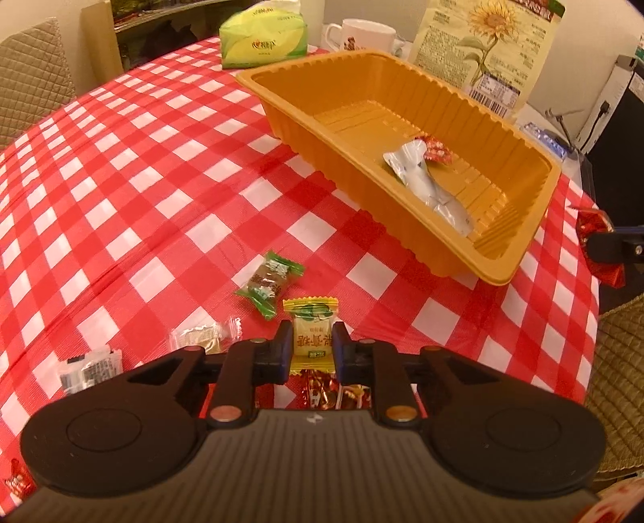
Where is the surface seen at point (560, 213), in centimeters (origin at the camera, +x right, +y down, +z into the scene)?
(30.9, -5.1, 28.0)

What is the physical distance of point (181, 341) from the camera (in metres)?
0.17

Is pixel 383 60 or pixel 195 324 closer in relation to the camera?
pixel 195 324

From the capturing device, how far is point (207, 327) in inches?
6.92

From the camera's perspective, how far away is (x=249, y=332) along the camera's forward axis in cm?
17.9

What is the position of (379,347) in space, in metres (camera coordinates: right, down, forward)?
(0.023, 0.033, 0.100)

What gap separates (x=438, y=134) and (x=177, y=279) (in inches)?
12.24

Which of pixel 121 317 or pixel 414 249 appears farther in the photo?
pixel 414 249

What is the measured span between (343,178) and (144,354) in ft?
0.63

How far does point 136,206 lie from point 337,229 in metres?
0.18

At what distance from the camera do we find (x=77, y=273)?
0.610ft

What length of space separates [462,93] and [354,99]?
0.438ft

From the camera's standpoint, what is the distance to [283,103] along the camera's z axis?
208mm

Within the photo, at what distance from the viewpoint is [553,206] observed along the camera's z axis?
0.932 ft

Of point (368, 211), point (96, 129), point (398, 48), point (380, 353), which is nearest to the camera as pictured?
point (380, 353)

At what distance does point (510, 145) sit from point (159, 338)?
362 millimetres

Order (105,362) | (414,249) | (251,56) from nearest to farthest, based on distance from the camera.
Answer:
(105,362) → (414,249) → (251,56)

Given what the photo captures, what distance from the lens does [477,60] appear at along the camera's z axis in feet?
1.04

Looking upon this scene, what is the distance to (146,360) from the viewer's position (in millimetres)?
160

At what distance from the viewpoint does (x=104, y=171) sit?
252 mm

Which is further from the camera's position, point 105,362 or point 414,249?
point 414,249

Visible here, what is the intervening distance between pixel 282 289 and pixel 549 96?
3.468 ft

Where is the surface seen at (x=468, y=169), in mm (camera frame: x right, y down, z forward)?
(172, -94, 294)
